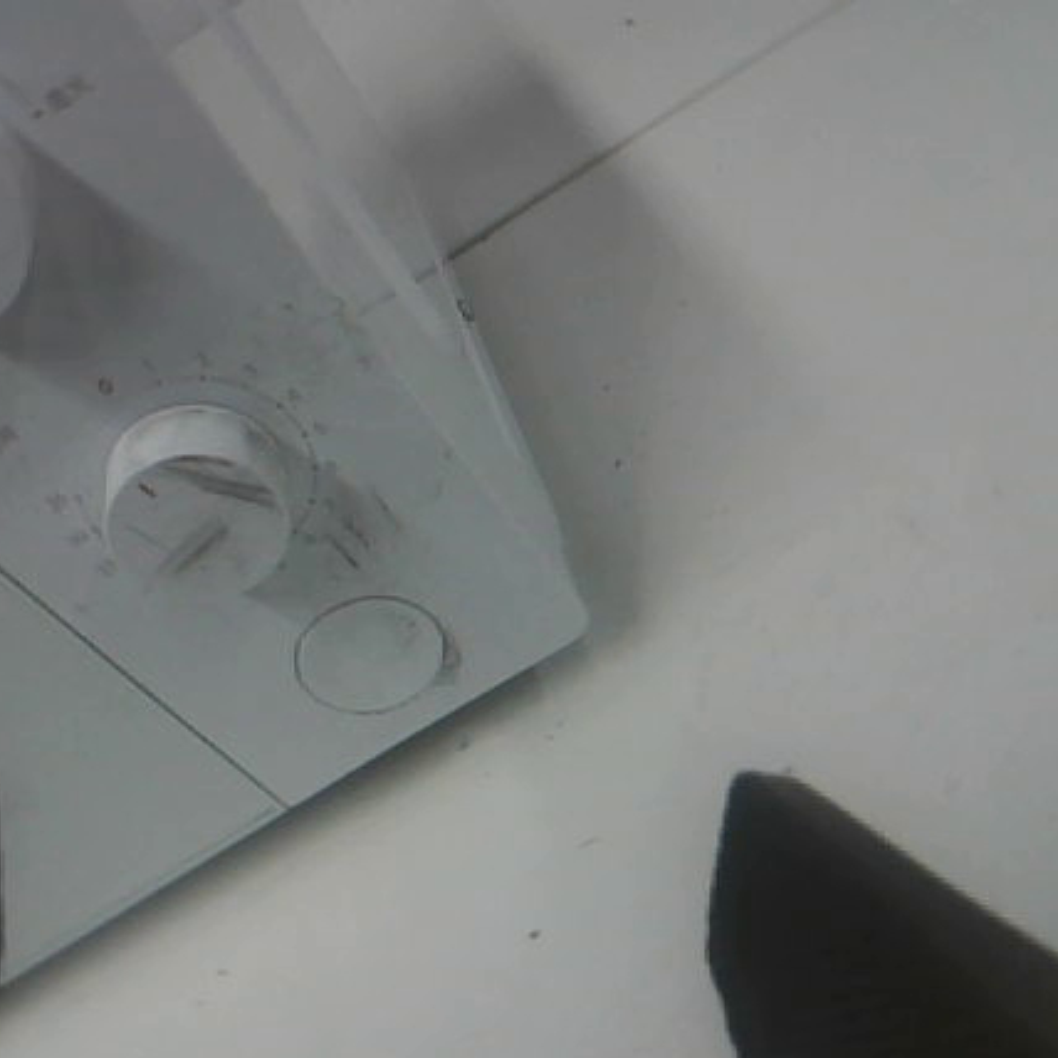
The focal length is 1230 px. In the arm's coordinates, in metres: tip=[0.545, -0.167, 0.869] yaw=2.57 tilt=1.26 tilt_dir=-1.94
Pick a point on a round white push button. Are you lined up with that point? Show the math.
Round white push button: pixel (372, 661)
Spot straight below the gripper: below the picture
Offset right in the picture ~ -0.052 m
Offset up in the picture ~ 0.128 m
Picture right, in the arm's axes = (cos(yaw), sin(yaw)) = (cos(2.57), sin(2.57)) = (-0.841, 0.541)
Picture up, in the arm's axes = (-sin(yaw), cos(yaw)) = (-0.541, -0.841)
Move = offset right * picture right + offset up * picture up = -0.052 * (-0.841, 0.541) + 0.128 * (-0.541, -0.841) = (-0.026, -0.136) m
Target = tip + move = (0.545, -0.167) + (-0.026, -0.136) = (0.519, -0.303) m
Length of the move = sqrt((-0.026)**2 + (-0.136)**2) = 0.138 m
Lined up (within 0.02 m)? 0.138 >= 0.02, so no
